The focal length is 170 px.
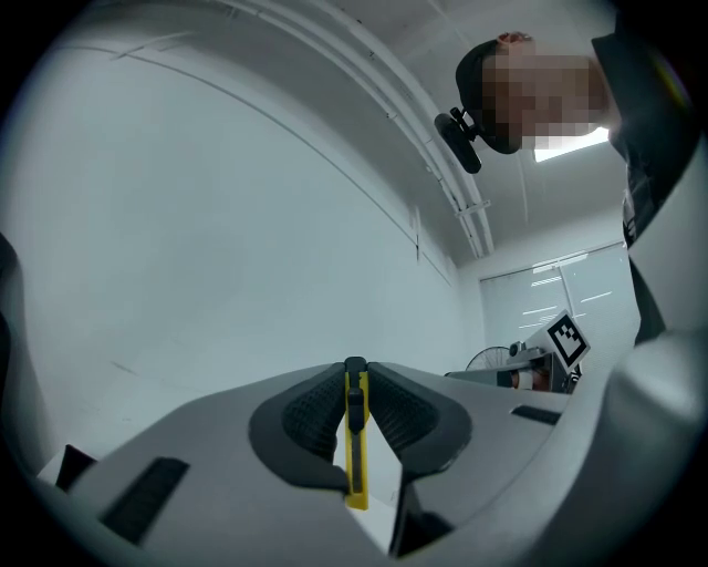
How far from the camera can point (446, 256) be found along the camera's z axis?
1.897m

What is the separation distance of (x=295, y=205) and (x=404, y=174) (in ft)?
4.856

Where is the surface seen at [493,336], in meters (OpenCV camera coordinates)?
(1.684, 0.641, 1.607)

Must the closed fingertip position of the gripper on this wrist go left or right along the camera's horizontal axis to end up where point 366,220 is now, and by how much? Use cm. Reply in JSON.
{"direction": "right", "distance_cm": 6.7}

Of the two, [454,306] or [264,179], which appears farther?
[454,306]

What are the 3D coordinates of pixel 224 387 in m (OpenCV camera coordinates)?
(-0.335, 0.270, 0.326)

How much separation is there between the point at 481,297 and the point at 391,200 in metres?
1.698

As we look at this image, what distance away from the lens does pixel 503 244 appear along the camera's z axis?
174.7 cm

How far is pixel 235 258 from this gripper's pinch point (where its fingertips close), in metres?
0.481

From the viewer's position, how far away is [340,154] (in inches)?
34.56

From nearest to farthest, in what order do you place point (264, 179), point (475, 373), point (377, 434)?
point (475, 373) → point (264, 179) → point (377, 434)

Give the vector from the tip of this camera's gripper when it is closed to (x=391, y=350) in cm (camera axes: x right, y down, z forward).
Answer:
(18.6, 29.6, 70.4)

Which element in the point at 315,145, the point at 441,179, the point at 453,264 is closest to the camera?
the point at 315,145

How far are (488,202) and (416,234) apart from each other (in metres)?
0.826

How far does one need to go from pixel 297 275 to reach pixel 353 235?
0.375 meters

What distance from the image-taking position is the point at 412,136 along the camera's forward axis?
3.202ft

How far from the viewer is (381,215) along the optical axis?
1.025m

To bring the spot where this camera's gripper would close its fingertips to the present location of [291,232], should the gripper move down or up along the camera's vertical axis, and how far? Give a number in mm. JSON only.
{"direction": "up", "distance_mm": 236}

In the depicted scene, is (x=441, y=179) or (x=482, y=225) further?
(x=482, y=225)

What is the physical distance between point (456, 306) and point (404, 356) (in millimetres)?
1321

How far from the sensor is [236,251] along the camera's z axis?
0.424m

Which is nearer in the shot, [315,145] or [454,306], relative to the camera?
[315,145]

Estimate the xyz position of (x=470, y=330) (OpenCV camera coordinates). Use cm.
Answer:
(145.5, 59.5, 178.6)

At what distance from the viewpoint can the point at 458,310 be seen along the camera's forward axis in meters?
1.834

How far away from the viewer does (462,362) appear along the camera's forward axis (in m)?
1.704

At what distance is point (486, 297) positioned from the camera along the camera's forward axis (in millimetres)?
1783

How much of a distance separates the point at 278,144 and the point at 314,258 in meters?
0.556
